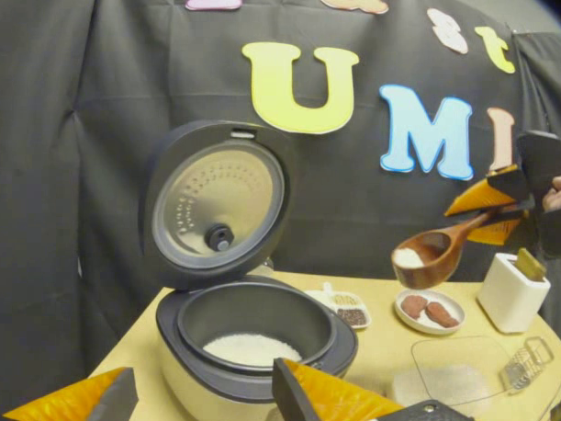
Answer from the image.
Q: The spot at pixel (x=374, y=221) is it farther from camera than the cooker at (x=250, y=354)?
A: Yep.
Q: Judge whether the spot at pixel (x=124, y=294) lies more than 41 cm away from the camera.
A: Yep.
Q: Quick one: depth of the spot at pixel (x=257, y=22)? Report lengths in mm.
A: Estimated at 786 mm.
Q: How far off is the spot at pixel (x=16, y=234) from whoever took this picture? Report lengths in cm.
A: The spot at pixel (x=16, y=234) sits about 53.2 cm away.
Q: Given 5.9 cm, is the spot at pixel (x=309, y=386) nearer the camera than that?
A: Nope.
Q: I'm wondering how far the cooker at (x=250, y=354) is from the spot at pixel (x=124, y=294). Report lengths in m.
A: My estimate is 0.711 m.
